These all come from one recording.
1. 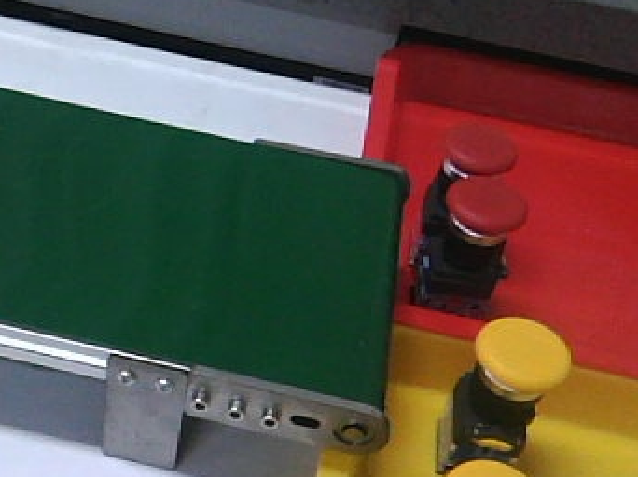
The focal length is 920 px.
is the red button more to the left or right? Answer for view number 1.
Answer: right
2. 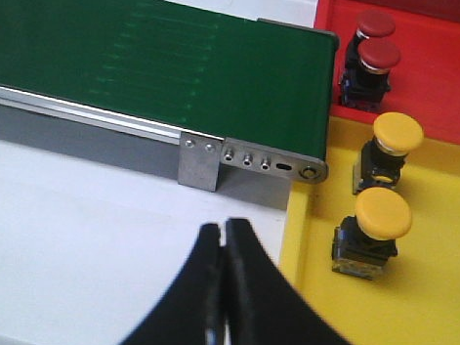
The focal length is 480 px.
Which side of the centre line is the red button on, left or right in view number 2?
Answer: right
